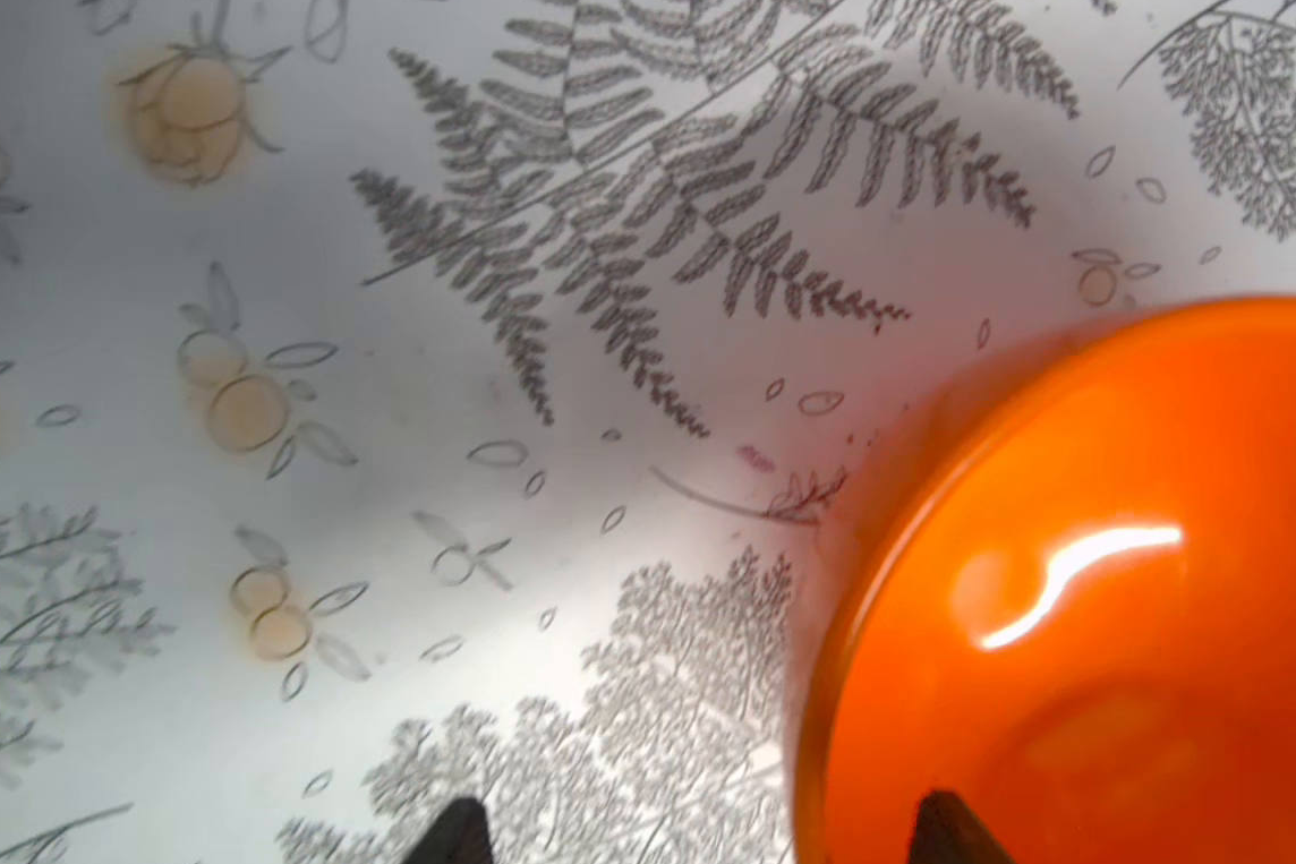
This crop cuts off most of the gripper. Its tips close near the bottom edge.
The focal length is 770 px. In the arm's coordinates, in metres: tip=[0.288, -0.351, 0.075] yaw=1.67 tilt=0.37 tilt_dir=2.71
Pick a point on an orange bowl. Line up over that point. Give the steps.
Orange bowl: pixel (1092, 582)
Where the gripper would land: (639, 632)
Error right in the picture ~ 0.091 m
Error up in the picture ~ 0.006 m
Picture right, in the arm's axes = (cos(yaw), sin(yaw)) = (cos(1.67), sin(1.67)) = (-0.099, 0.995)
Picture up, in the arm's axes = (-sin(yaw), cos(yaw)) = (-0.995, -0.099)
Move = error right * picture right + error up * picture up = 0.091 * (-0.099, 0.995) + 0.006 * (-0.995, -0.099) = (-0.015, 0.090) m
New position = tip + move = (0.288, -0.351) + (-0.015, 0.090) = (0.273, -0.261) m
Length of the move = sqrt((-0.015)**2 + 0.090**2) = 0.091 m
Lined up before the move (within 0.02 m)? 0.091 >= 0.02, so no
